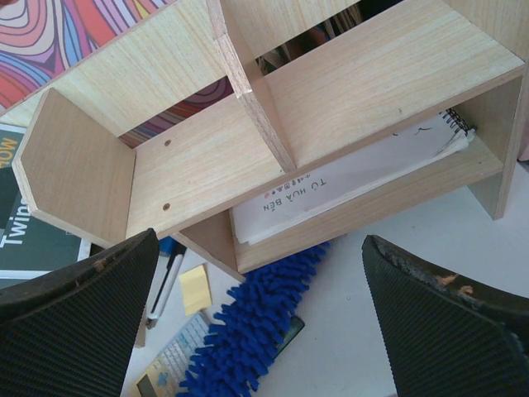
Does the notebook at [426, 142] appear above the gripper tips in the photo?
yes

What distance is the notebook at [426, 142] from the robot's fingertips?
288mm

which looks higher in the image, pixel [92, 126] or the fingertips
pixel [92, 126]

